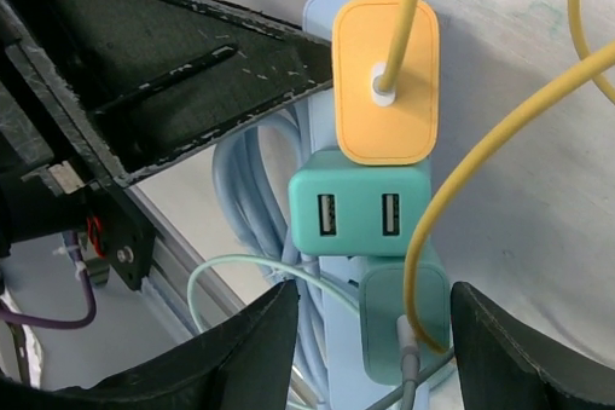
Q: Which of the teal plug at pixel column 350, row 208 or the yellow plug at pixel column 383, row 127 would a wiper moving downward from the image's top border reach sooner?
A: the yellow plug
Q: Trimming the picture strip by strip from its top, does the yellow plug at pixel column 383, row 127 survive longer than the teal plug at pixel column 350, row 208?
A: no
